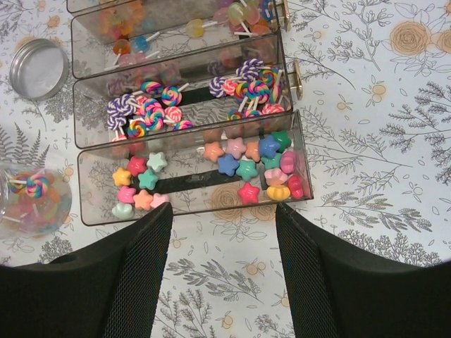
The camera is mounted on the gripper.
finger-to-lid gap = 39 cm.
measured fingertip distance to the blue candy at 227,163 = 15 cm.
